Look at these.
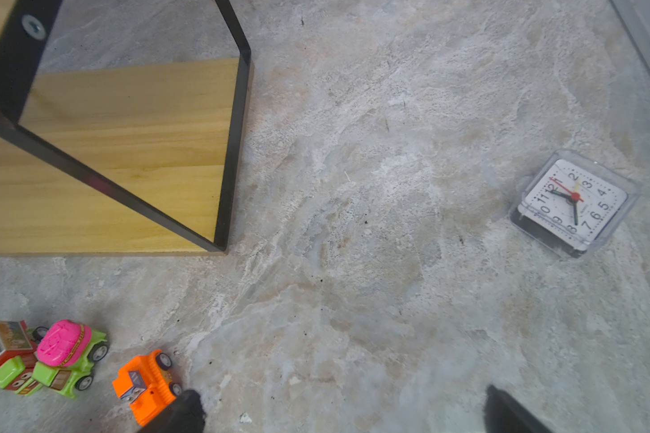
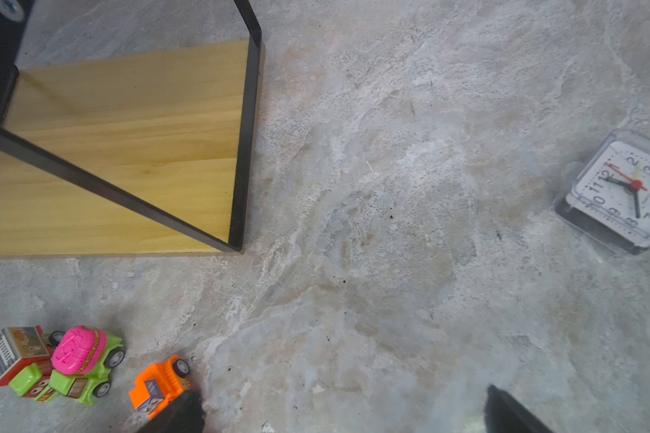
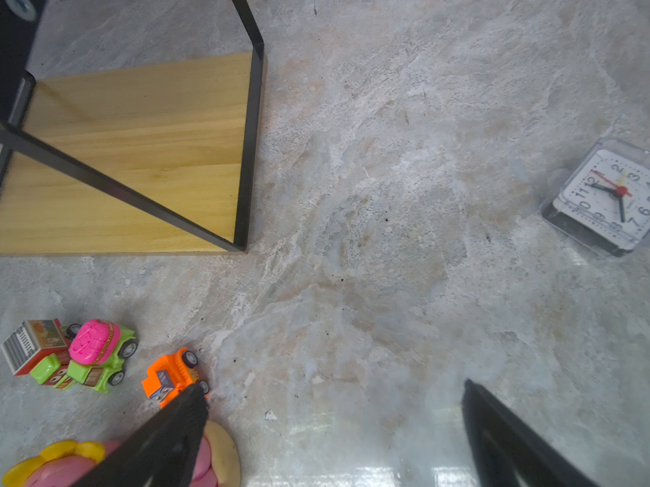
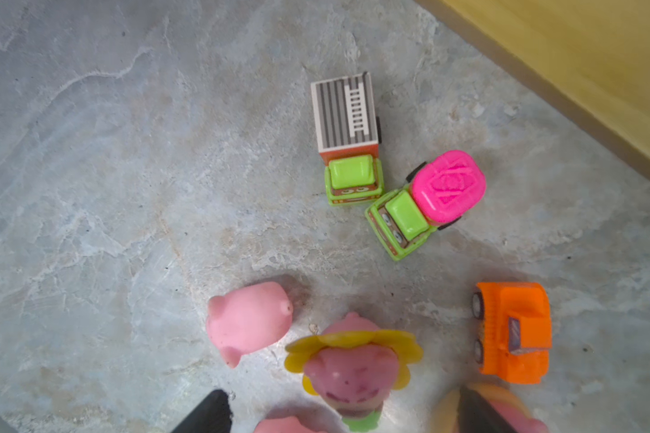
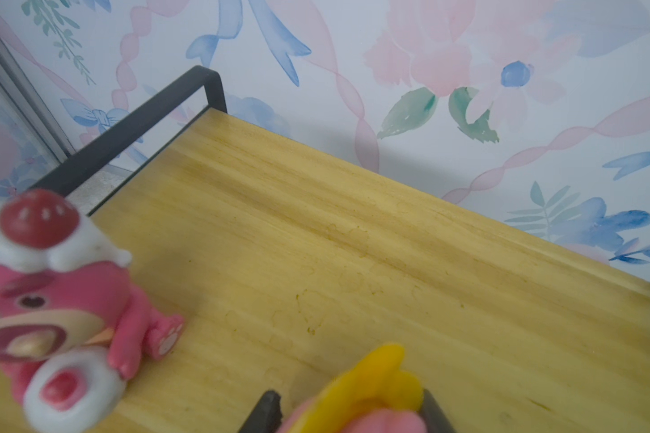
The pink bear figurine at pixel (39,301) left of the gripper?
yes

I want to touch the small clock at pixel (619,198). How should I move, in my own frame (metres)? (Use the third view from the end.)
0.189 metres right, 0.032 metres up and 0.108 metres forward to get there.

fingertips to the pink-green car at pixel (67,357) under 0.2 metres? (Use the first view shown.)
no

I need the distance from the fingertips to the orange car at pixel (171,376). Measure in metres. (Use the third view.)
Around 0.161 metres, I'd say.

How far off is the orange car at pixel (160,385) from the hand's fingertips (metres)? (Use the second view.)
0.170 metres in a straight line.

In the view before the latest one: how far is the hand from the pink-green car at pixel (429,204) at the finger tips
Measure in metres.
Close to 0.079 metres.

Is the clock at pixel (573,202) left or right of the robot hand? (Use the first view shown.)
Looks like right.

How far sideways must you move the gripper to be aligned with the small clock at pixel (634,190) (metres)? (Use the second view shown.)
Just about 0.180 metres right.

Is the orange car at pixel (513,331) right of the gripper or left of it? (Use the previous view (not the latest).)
Looks like right.

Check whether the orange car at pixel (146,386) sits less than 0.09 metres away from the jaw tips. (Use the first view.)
no

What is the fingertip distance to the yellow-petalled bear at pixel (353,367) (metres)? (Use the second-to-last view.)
It's 0.017 metres.

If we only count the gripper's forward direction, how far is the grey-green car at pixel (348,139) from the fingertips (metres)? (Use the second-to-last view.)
Approx. 0.069 metres.

